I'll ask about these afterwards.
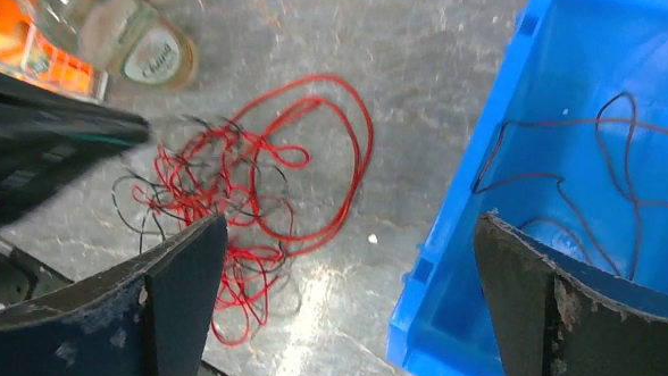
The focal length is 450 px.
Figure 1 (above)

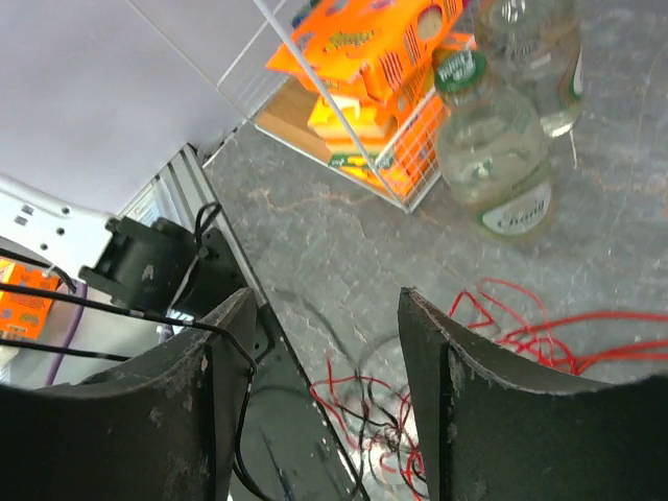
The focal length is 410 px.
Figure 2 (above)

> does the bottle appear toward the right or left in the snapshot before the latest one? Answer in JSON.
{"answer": "left"}
